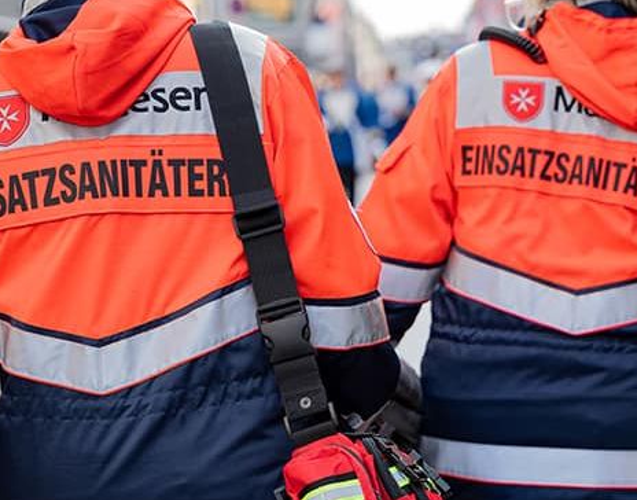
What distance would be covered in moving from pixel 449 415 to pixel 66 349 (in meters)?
0.96

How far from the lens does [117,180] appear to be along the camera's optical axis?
210 centimetres

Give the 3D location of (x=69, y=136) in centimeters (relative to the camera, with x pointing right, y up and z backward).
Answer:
(-40, 18, -212)

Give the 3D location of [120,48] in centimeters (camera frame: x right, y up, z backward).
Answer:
(-31, 31, -205)

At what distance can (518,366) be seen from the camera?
105 inches

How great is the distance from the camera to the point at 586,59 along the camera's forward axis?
2.72 meters

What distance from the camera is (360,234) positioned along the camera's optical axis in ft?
7.14

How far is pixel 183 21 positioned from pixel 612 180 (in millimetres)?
999

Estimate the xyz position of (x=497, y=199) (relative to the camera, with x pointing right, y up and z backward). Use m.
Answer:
(0.37, 0.10, -2.74)

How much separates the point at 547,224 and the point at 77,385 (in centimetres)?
108

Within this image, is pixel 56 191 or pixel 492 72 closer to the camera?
pixel 56 191

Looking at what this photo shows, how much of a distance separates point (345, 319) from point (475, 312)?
662 millimetres

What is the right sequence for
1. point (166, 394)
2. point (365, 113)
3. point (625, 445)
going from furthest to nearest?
point (365, 113), point (625, 445), point (166, 394)

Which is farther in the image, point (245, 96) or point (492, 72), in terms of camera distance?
point (492, 72)

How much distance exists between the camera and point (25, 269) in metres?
2.10

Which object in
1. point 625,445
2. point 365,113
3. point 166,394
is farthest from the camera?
point 365,113

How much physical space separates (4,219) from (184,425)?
435mm

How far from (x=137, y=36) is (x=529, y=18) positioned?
1.15 metres

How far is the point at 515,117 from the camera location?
2755 millimetres

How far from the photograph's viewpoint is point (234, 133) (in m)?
2.10

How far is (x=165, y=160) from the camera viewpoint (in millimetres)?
2108

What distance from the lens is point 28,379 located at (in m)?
2.10

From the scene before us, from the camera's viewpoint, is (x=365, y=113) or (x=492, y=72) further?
(x=365, y=113)
